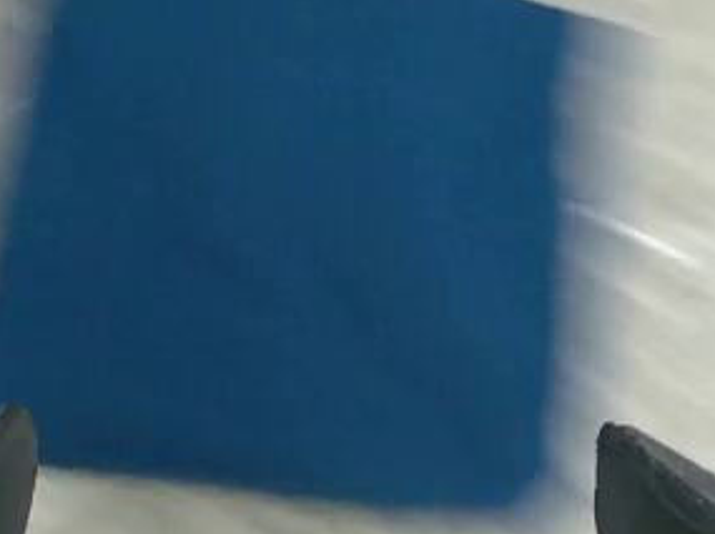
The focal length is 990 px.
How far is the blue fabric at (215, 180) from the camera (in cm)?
41.7
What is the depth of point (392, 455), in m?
0.388
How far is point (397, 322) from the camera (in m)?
0.399
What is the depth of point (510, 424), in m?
0.414
